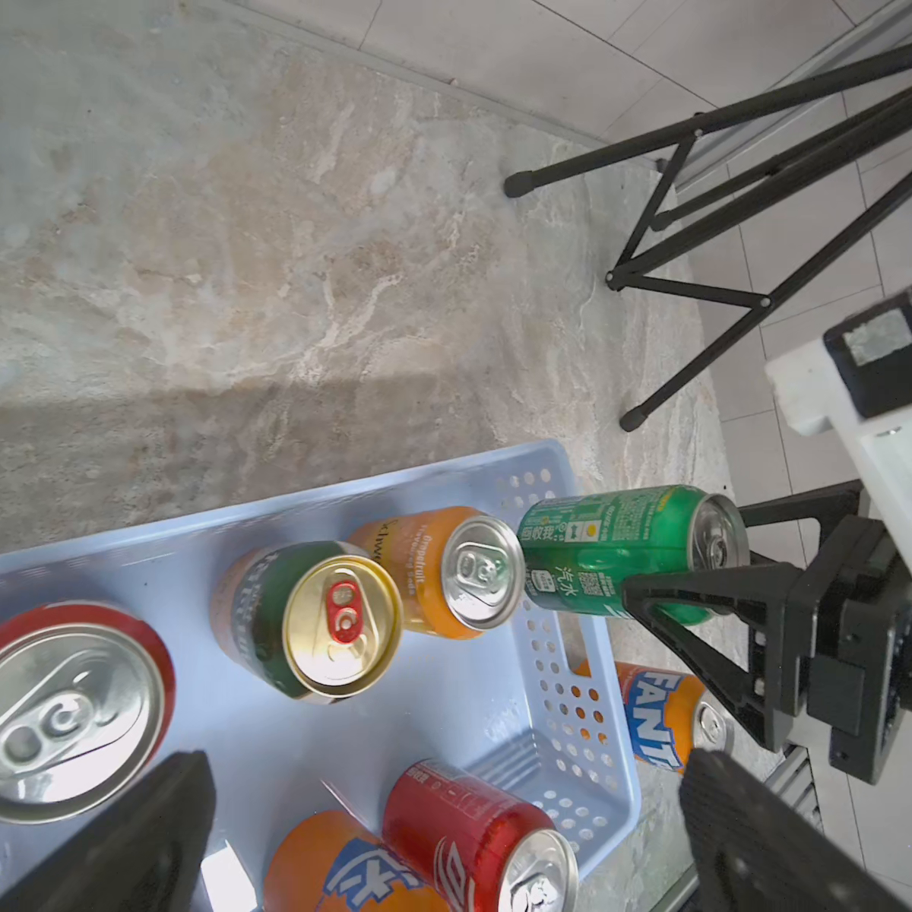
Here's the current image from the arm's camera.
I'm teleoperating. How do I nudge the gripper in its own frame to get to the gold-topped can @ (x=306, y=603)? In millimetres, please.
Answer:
57 to the left, 44 down, 96 forward
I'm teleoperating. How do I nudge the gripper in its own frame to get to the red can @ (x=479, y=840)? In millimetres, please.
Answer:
15 to the right, 179 down, 89 forward
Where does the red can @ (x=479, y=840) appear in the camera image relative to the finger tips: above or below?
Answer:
below
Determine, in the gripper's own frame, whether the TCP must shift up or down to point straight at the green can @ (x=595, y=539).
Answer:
down
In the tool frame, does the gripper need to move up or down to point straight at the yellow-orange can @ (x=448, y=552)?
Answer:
down
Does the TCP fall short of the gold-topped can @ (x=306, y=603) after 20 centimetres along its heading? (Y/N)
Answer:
N
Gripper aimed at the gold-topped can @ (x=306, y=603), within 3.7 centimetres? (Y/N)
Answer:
N
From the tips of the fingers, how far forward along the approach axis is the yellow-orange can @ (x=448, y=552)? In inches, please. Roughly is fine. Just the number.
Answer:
5
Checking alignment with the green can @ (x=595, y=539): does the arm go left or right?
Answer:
right
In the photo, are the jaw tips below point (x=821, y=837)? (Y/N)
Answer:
N
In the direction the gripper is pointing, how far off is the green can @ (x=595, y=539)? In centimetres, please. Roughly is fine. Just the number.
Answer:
16
